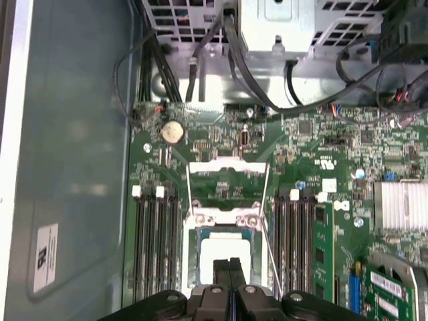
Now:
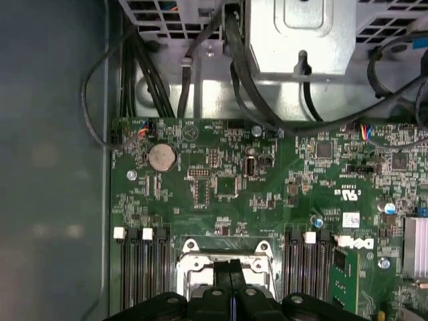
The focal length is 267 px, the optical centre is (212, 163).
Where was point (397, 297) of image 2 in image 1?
[372, 252]
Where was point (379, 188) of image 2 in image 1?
[351, 159]
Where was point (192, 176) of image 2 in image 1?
[197, 148]
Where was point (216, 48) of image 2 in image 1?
[217, 50]
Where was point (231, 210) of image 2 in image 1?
[229, 176]
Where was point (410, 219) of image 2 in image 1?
[378, 183]
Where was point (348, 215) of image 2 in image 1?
[327, 181]
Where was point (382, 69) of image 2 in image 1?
[350, 67]
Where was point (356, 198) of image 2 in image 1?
[332, 167]
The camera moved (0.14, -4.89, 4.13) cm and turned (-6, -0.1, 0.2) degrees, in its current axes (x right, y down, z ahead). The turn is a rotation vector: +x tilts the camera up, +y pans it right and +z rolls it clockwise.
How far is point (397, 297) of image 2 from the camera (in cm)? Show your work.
Same point in image 1: (372, 252)
Lens distortion: small
Corrected for the turn = (372, 252) rotated by (6, 0.1, -0.2) degrees = (368, 221)
Shift in y = 221 - 297 = -76 px
Pixels from centre = 221 - 163 = 58 px
Depth = (focal length * move down - pixels from centre * move ahead) / shift = (267 * (-4.89) - 58 * 4.13) / (-76) = (-1305.63 - 239.54) / (-76) = -1545.17 / (-76) = 20.3 cm
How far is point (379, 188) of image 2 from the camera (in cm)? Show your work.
Same point in image 1: (351, 159)
Lens distortion: small
Corrected for the turn = (351, 159) rotated by (6, 0.1, -0.2) degrees = (353, 130)
Shift in y = 130 - 188 = -58 px
Pixels from centre = 130 - 163 = -33 px
Depth = (focal length * move down - pixels from centre * move ahead) / shift = (267 * (-4.89) - (-33) * 4.13) / (-58) = (-1305.63 - (-136.29)) / (-58) = -1169.34 / (-58) = 20.2 cm
